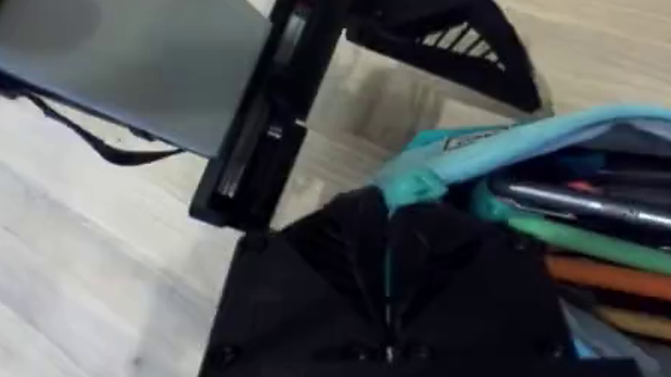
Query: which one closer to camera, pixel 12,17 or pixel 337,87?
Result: pixel 12,17
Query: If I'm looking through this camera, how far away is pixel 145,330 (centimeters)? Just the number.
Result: 38.9
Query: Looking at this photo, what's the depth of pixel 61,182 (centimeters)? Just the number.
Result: 44.4
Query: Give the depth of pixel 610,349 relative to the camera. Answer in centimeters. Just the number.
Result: 22.6
